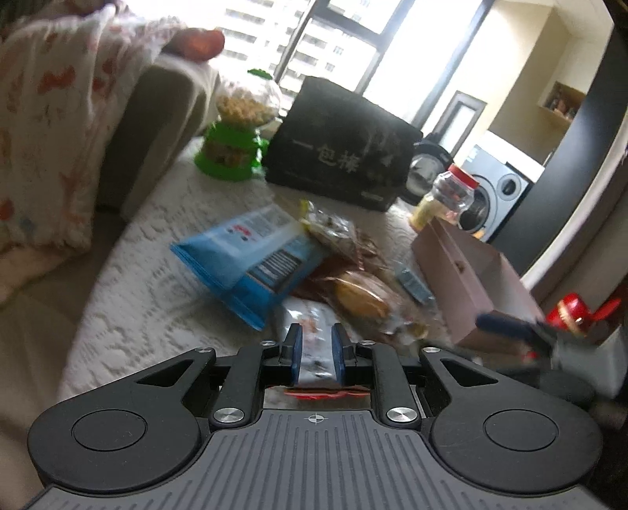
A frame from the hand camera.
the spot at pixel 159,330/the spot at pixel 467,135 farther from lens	the spot at pixel 467,135
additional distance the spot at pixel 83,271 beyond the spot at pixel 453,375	17.0 cm
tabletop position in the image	130,314
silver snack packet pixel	314,334
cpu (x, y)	not in the image
